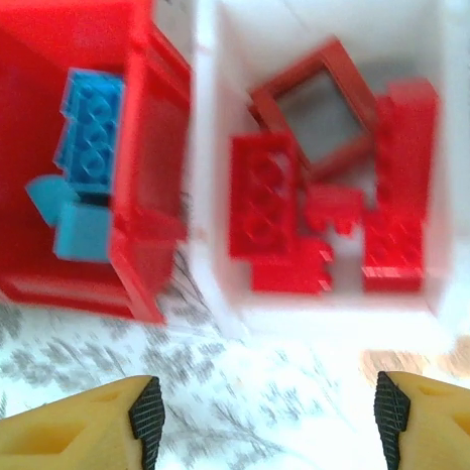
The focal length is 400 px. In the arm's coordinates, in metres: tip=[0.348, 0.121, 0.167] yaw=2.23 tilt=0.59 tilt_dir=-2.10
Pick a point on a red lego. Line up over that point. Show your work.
Red lego: pixel (264, 158)
Where the gripper would land: (320, 332)
Gap right in the image ≈ -0.024 m
Gap up in the image ≈ 0.088 m
Image right, in the arm's axes = (cos(yaw), sin(yaw)) = (cos(2.23), sin(2.23)) = (-0.612, 0.790)
Image up, in the arm's axes = (-sin(yaw), cos(yaw)) = (-0.790, -0.612)
Move = gap right × image right + gap up × image up = -0.024 × (-0.612, 0.790) + 0.088 × (-0.790, -0.612) = (-0.055, -0.073) m
Goal = tip + move = (0.348, 0.121) + (-0.055, -0.073) = (0.293, 0.048) m
Length of the move = √((-0.055)² + (-0.073)²) = 0.091 m
Already lined up (within 0.02 m)? 0.091 ≥ 0.02, so no
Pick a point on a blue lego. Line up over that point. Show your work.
Blue lego: pixel (83, 224)
Where the gripper would land: (320, 332)
Gap right in the image ≈ -0.135 m
Gap up in the image ≈ 0.061 m
Image right, in the arm's axes = (cos(yaw), sin(yaw)) = (cos(2.23), sin(2.23)) = (-0.612, 0.790)
Image up, in the arm's axes = (-sin(yaw), cos(yaw)) = (-0.790, -0.612)
Move = gap right × image right + gap up × image up = -0.135 × (-0.612, 0.790) + 0.061 × (-0.790, -0.612) = (0.034, -0.144) m
Goal = tip + move = (0.348, 0.121) + (0.034, -0.144) = (0.382, -0.023) m
Length of the move = √(0.034² + (-0.144)²) = 0.148 m
Already lined up (within 0.02 m)? 0.148 ≥ 0.02, so no
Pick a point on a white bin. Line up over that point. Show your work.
White bin: pixel (246, 39)
Where the gripper would land: (320, 332)
Gap right in the image ≈ -0.034 m
Gap up in the image ≈ 0.158 m
Image right, in the arm's axes = (cos(yaw), sin(yaw)) = (cos(2.23), sin(2.23)) = (-0.612, 0.790)
Image up, in the arm's axes = (-sin(yaw), cos(yaw)) = (-0.790, -0.612)
Move = gap right × image right + gap up × image up = -0.034 × (-0.612, 0.790) + 0.158 × (-0.790, -0.612) = (-0.104, -0.124) m
Goal = tip + move = (0.348, 0.121) + (-0.104, -0.124) = (0.244, -0.003) m
Length of the move = √((-0.104)² + (-0.124)²) = 0.162 m
Already lined up (within 0.02 m)? 0.162 ≥ 0.02, so no
